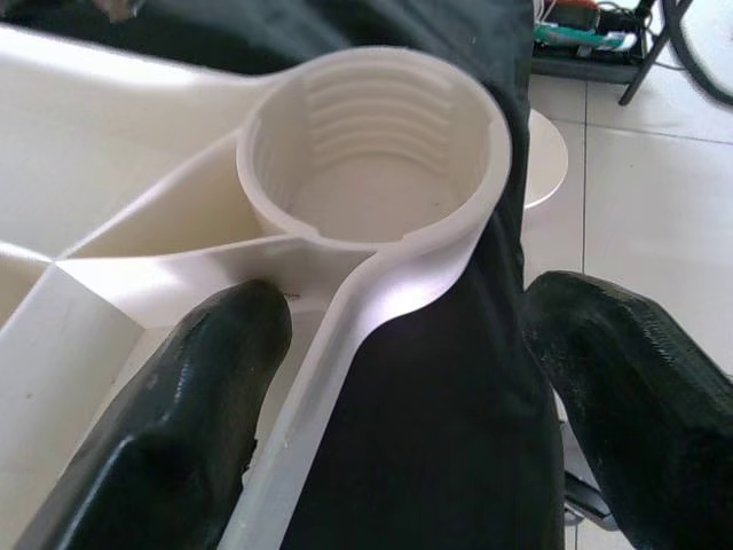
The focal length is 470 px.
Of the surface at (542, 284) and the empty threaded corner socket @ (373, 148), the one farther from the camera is the empty threaded corner socket @ (373, 148).
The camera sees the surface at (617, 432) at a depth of 6.9cm.
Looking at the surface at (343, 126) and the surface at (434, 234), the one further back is the surface at (343, 126).
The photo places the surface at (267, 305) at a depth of 8.4cm.
